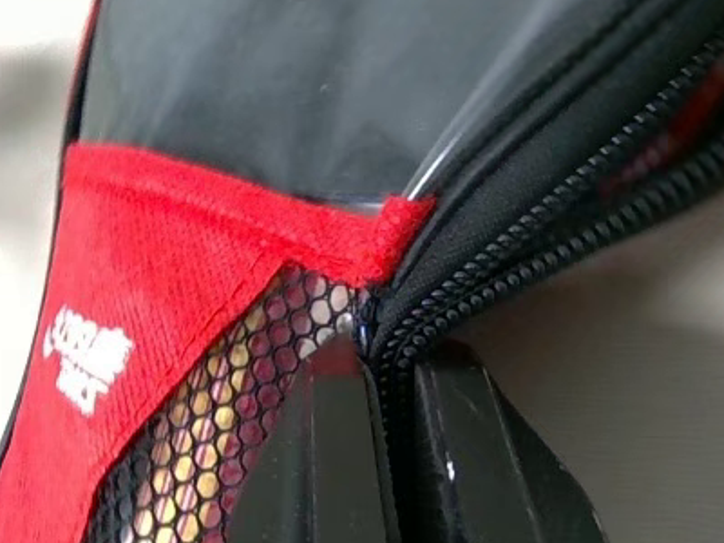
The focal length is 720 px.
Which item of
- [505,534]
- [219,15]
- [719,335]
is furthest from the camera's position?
[219,15]

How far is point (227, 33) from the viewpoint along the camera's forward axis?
13.1 cm

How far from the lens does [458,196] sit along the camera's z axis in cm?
8.0

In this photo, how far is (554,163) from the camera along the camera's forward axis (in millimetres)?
78

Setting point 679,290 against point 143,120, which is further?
point 143,120

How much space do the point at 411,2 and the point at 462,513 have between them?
75mm

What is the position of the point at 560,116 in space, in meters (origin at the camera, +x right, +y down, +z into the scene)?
(0.021, -0.016, 0.078)

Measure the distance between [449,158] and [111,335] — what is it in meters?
0.073

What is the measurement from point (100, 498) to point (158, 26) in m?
0.091

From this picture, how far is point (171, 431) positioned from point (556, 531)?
0.214 ft

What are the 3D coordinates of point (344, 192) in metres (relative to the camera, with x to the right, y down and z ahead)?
(-0.003, -0.011, 0.102)

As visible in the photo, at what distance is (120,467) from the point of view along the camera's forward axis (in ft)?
0.376

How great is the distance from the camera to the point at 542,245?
0.265 feet

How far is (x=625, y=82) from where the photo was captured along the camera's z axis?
0.257ft

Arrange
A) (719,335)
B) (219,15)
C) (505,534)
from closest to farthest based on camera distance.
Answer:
(505,534) < (719,335) < (219,15)

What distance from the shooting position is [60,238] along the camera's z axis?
14.5 centimetres

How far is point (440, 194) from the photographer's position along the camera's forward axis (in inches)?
3.24

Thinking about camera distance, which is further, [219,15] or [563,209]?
[219,15]

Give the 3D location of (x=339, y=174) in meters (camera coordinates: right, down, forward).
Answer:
(-0.004, -0.014, 0.106)

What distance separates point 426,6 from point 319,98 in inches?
0.87

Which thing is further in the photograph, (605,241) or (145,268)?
(145,268)

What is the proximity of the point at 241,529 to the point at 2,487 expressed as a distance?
0.106 meters

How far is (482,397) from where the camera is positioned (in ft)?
0.246
